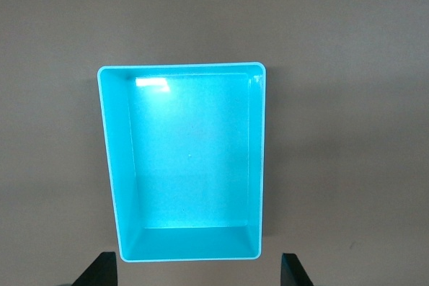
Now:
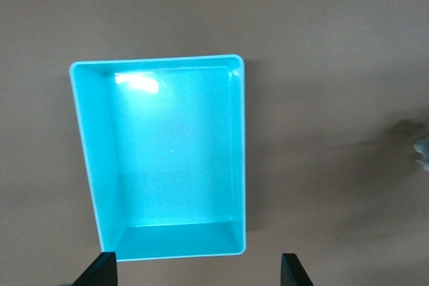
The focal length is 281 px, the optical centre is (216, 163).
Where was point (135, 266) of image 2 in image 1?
[149, 267]
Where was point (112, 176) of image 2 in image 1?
[131, 178]
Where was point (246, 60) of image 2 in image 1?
[268, 67]
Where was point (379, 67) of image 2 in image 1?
[398, 77]
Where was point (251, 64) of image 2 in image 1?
[271, 71]
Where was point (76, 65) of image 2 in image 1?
[103, 70]
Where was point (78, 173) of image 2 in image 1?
[98, 174]
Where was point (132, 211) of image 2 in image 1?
[148, 213]
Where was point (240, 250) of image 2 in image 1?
[255, 255]
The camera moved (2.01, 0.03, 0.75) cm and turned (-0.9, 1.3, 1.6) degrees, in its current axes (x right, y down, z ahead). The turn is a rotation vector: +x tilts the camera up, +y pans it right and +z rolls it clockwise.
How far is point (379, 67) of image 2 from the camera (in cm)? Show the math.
Match in image 1: (398, 77)
Lens distortion: small
Without the rotation = (398, 77) rotated by (0.9, -1.3, -1.6) degrees = (387, 68)
Parallax in x = 387 − 379 = 8 px, too small to triangulate
Depth ≈ 50.1 cm
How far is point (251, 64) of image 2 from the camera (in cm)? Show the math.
Match in image 1: (271, 71)
Lens distortion: small
Without the rotation = (271, 71) rotated by (0.9, -1.3, -1.6) degrees = (262, 65)
Parallax in x = 262 − 251 = 11 px
Pixels from centre = 262 − 216 = 46 px
Depth = (focal length × move right − pixels from centre × move ahead) / parallax = (281 × 2.01 − 46 × 0.75) / 11 = (564.81 − 34.5) / 11 = 530.31 / 11 = 48.2 cm
